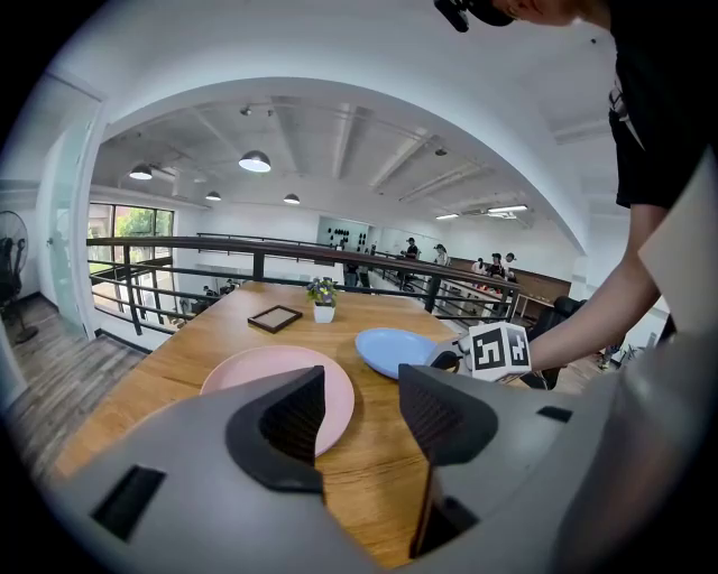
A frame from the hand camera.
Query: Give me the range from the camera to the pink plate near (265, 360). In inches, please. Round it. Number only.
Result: 12
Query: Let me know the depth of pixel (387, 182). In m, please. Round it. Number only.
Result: 4.98
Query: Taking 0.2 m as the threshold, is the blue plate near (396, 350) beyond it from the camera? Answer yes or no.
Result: Yes.
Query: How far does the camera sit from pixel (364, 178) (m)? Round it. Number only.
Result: 5.10
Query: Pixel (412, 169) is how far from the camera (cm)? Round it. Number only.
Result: 394
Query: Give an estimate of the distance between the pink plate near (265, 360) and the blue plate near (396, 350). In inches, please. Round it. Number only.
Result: 14
